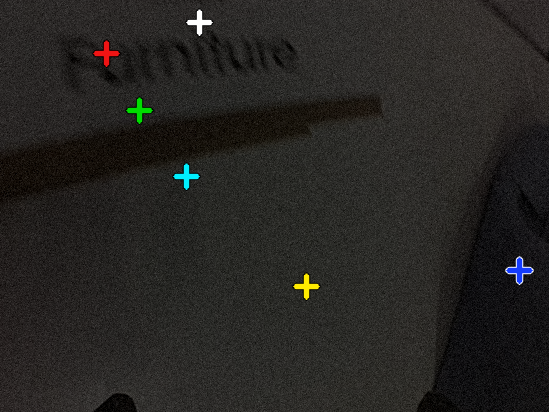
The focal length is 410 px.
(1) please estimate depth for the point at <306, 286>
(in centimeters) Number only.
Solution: 18.6
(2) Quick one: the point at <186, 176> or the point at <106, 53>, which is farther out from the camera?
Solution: point at <186, 176>
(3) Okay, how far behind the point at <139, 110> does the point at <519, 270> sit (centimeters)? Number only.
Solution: 15.6
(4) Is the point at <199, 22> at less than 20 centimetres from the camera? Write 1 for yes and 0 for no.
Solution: 1
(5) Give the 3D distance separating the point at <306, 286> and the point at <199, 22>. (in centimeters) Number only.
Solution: 12.4
